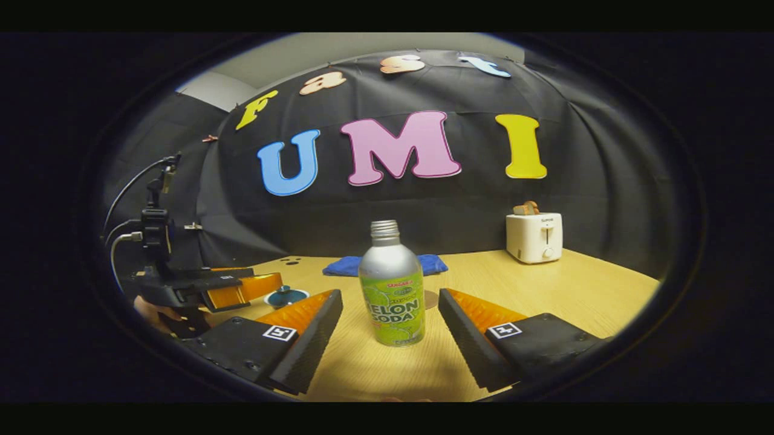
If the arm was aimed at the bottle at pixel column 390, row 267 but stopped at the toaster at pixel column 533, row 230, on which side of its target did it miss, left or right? right
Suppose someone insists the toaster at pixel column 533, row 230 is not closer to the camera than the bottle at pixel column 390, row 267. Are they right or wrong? right
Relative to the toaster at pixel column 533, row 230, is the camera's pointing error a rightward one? no
